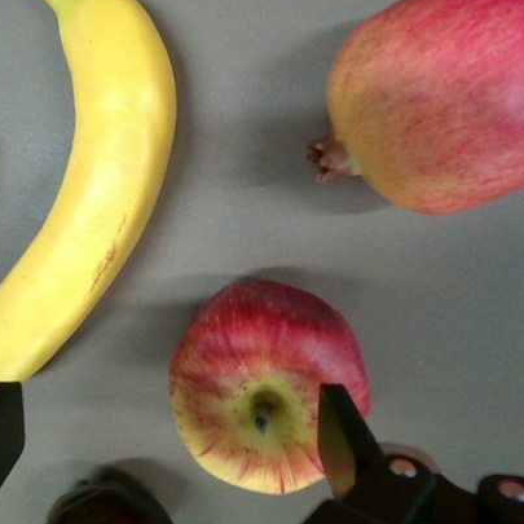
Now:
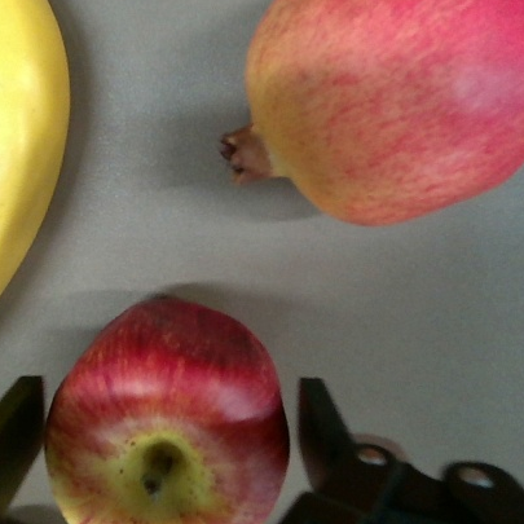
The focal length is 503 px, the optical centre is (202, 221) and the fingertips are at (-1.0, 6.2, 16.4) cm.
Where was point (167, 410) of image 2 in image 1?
[274, 360]
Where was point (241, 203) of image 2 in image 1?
[317, 198]
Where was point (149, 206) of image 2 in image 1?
[238, 202]
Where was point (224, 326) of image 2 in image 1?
[309, 299]
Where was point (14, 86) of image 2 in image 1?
[141, 105]
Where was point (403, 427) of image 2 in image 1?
[459, 393]
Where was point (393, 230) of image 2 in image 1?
[454, 218]
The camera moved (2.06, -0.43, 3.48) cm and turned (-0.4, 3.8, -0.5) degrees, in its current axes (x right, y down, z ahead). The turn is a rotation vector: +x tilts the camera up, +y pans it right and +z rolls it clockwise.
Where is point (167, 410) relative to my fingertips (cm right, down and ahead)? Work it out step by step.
Match in image 1: (274, 360)
Lens distortion: small
Without the rotation = (274, 360) rotated by (0.4, -3.8, 0.5) degrees = (239, 356)
Shift in x = 239 - 167 = 72 px
Pixels from centre = 239 - 202 = 37 px
Depth = (focal length · move right - pixels from centre · move ahead) / shift = (503 · 2.06 - 37 · 3.48) / 72 = (1036.18 - 128.76) / 72 = 907.42 / 72 = 12.6 cm
Right of the camera = (x - centre x) · depth / focal length = (167 - 202) · 12.6 / 503 = -0.9 cm
Down from the camera = (y - centre y) · depth / focal length = (410 - 221) · 12.6 / 503 = 4.7 cm
Offset = (right, down, depth) - fingertips = (-0.9, 4.7, 12.6) - (-1.0, 6.2, 16.4) = (0.1, -1.5, -3.8) cm
Is that point where the fingertips would close? maybe
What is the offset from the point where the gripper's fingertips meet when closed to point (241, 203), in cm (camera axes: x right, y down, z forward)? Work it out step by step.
Match in image 1: (317, 198)
Lens distortion: small
Without the rotation = (317, 198) rotated by (0.4, -3.8, 0.5) degrees = (283, 196)
Shift in x = 283 - 241 = 42 px
Pixels from centre = 283 - 202 = 81 px
Depth = (focal length · move right - pixels from centre · move ahead) / shift = (503 · 2.06 - 81 · 3.48) / 42 = (1036.18 - 281.88) / 42 = 754.3 / 42 = 18.0 cm
Right of the camera = (x - centre x) · depth / focal length = (241 - 202) · 18.0 / 503 = 1.4 cm
Down from the camera = (y - centre y) · depth / focal length = (203 - 221) · 18.0 / 503 = -0.6 cm
Offset = (right, down, depth) - fingertips = (1.4, -0.6, 18.0) - (-1.0, 6.2, 16.4) = (2.4, -6.8, 1.6) cm
Is that point where the fingertips would close? no
